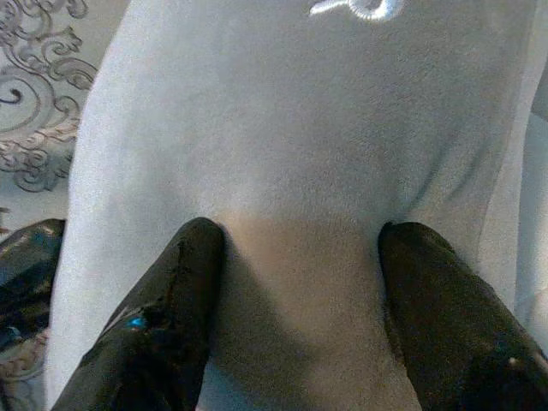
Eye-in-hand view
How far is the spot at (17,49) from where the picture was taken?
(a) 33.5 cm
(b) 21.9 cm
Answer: a
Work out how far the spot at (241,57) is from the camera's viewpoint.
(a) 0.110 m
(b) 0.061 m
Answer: a
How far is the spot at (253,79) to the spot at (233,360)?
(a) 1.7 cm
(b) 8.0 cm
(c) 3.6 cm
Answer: b
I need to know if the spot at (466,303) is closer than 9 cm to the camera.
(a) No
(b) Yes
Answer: b
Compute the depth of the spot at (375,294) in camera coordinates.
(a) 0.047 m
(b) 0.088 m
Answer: b
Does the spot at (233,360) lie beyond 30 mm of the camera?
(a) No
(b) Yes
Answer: b
